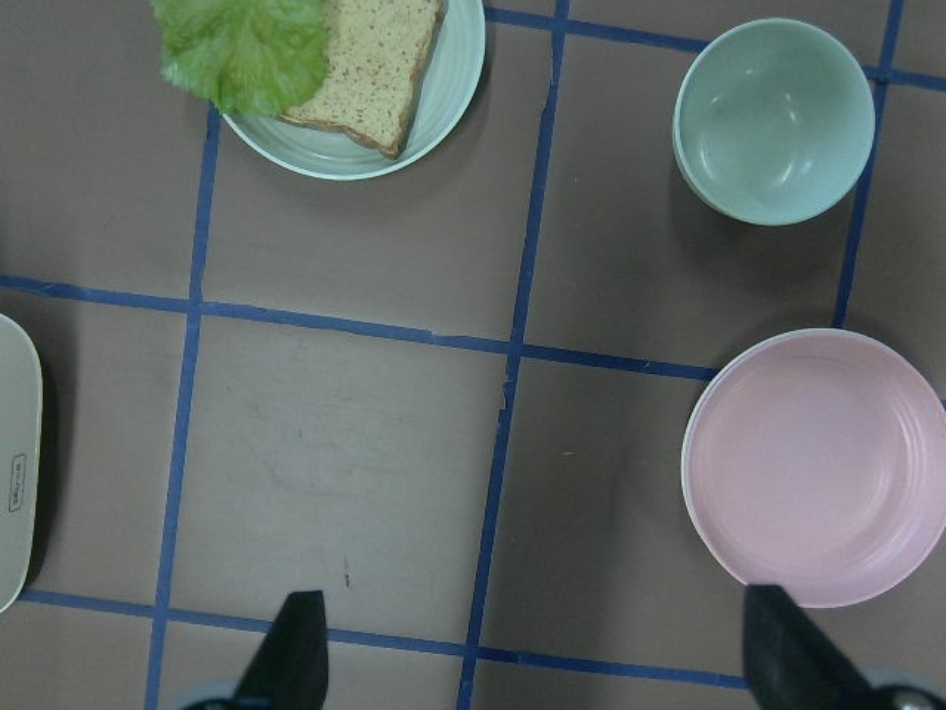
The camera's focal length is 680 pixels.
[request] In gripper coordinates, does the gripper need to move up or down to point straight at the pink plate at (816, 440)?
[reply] down
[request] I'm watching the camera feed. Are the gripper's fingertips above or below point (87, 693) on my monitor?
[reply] above
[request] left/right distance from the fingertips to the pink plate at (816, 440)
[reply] 24.8 cm to the right
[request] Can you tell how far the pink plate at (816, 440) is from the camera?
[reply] 52.4 cm
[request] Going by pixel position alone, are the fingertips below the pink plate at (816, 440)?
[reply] yes
